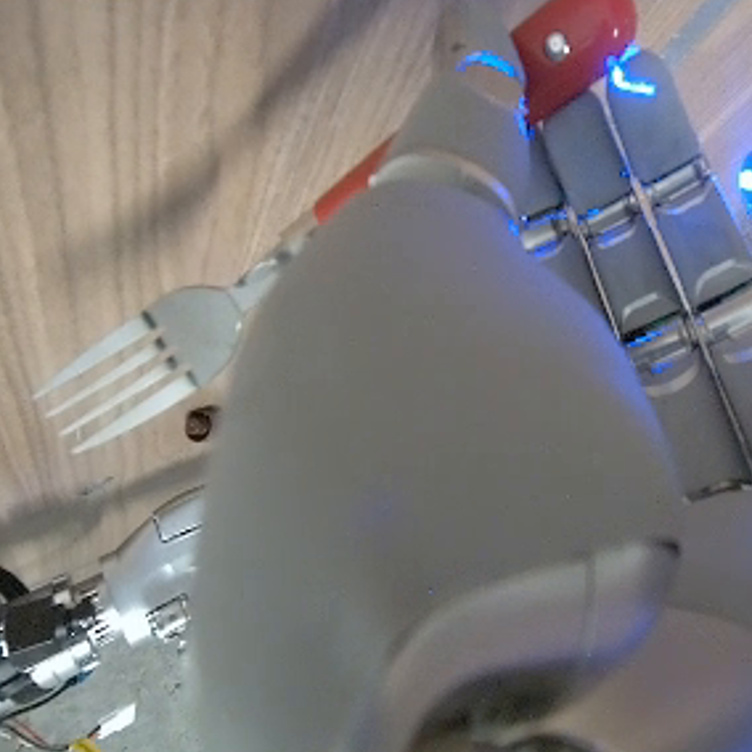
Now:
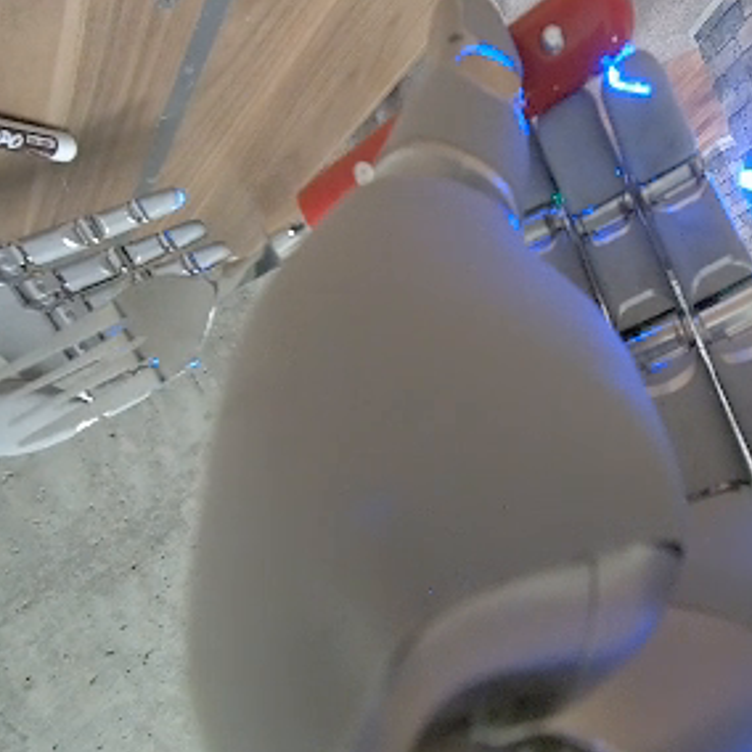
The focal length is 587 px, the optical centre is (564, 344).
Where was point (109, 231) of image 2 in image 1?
hidden
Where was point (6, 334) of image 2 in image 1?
hidden
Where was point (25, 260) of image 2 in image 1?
hidden
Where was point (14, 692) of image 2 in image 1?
out of view
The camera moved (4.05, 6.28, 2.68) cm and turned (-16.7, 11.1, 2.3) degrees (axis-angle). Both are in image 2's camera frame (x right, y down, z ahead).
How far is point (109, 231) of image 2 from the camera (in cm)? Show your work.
In image 1: hidden, so can't triangulate
Estimated depth: about 38.5 cm
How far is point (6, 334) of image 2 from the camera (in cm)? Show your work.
In image 1: hidden, so can't triangulate
Estimated depth: about 36.0 cm
